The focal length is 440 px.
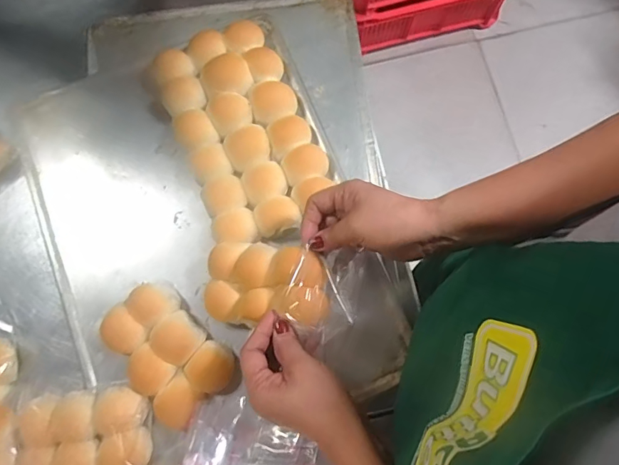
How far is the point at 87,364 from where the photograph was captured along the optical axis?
46.1cm

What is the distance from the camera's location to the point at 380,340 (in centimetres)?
47.3

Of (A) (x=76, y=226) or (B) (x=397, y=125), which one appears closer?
(A) (x=76, y=226)

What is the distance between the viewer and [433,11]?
1170mm

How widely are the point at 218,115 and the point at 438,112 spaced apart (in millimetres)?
916

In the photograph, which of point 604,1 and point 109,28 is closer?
point 109,28

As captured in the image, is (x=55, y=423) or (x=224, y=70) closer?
(x=55, y=423)

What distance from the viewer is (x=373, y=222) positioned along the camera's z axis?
0.369m

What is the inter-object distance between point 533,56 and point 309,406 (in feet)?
4.369

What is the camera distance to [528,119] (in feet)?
4.161

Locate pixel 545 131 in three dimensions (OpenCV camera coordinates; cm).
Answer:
(67.0, -28.7, 125.9)

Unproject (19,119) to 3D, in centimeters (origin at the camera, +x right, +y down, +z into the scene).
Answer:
(-33.6, -13.1, 51.2)

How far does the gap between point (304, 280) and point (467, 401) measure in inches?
7.05

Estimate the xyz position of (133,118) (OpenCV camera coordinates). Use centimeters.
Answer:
(-20.6, -13.4, 51.9)

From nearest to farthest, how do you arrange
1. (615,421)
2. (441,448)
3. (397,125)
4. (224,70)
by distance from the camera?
(615,421) → (441,448) → (224,70) → (397,125)

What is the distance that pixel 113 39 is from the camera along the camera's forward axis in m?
0.534

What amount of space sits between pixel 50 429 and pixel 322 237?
0.318m

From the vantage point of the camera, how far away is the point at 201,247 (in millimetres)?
490

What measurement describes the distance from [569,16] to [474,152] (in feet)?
1.704

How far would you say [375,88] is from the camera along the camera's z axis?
4.017 ft

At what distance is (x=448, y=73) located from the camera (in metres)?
1.279

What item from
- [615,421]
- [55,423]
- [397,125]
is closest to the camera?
[615,421]

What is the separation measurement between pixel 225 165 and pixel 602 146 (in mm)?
349
